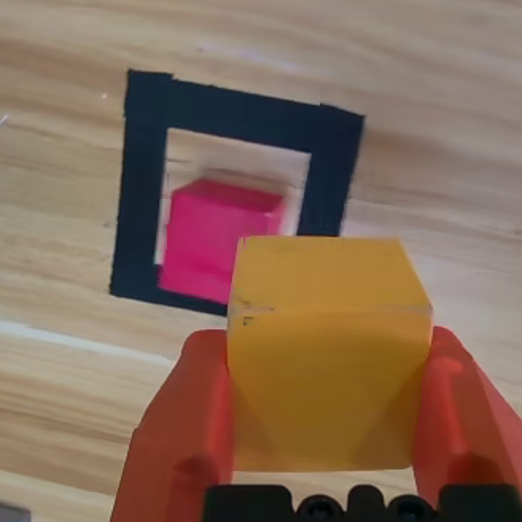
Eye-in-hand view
the yellow cube at <328, 312> real width (centimeters): 4.0
camera depth of the yellow cube at <328, 312> (centimeters): 12.0
